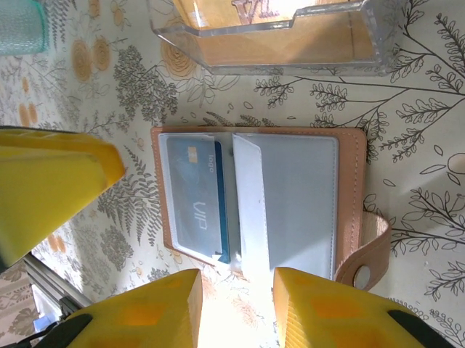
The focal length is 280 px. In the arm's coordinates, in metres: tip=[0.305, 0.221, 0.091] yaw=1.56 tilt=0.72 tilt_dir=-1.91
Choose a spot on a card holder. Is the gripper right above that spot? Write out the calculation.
Card holder: pixel (298, 196)
Spot straight below the gripper: (323, 218)
Offset right in the picture ≈ -0.014 m
Offset up in the picture ≈ 0.010 m
Picture right, in the arm's axes = (cos(yaw), sin(yaw)) = (cos(1.56), sin(1.56)) = (0.011, 1.000)
Picture up, in the arm's axes = (-sin(yaw), cos(yaw)) = (-1.000, 0.011)
Move = offset right × picture right + offset up × picture up = -0.014 × (0.011, 1.000) + 0.010 × (-1.000, 0.011) = (-0.010, -0.014) m
Goal = tip + move = (0.305, 0.221) + (-0.010, -0.014) = (0.295, 0.207) m
Length of the move = √((-0.010)² + (-0.014)²) = 0.017 m
Lined up (within 0.02 m)? 0.017 < 0.02, so yes
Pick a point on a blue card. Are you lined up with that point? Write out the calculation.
Blue card: pixel (197, 196)
Spot straight below the gripper: (323, 218)
Offset right in the picture ≈ -0.089 m
Offset up in the picture ≈ -0.003 m
Picture right, in the arm's axes = (cos(yaw), sin(yaw)) = (cos(1.56), sin(1.56)) = (0.011, 1.000)
Picture up, in the arm's axes = (-sin(yaw), cos(yaw)) = (-1.000, 0.011)
Move = offset right × picture right + offset up × picture up = -0.089 × (0.011, 1.000) + (-0.003) × (-1.000, 0.011) = (0.002, -0.089) m
Goal = tip + move = (0.305, 0.221) + (0.002, -0.089) = (0.307, 0.132) m
Length of the move = √(0.002² + (-0.089)²) = 0.089 m
Lined up (within 0.02 m)? 0.089 ≥ 0.02, so no
